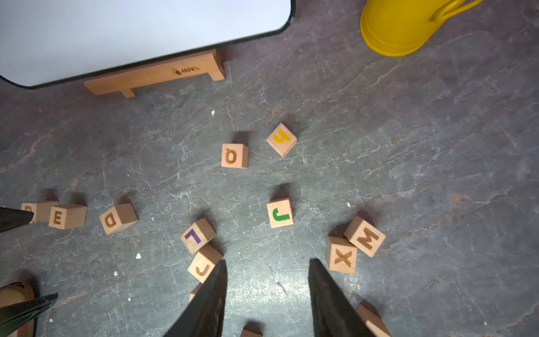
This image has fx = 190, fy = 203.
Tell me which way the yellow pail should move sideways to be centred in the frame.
left

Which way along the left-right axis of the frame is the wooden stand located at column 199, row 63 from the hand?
left

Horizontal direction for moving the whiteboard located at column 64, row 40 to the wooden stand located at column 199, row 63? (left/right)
right

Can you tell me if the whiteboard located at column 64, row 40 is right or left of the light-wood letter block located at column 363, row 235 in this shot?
left

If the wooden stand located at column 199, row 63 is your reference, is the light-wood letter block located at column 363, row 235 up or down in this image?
down

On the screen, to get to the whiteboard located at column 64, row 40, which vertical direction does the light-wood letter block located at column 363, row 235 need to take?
up

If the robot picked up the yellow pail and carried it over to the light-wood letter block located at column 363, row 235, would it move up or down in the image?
down

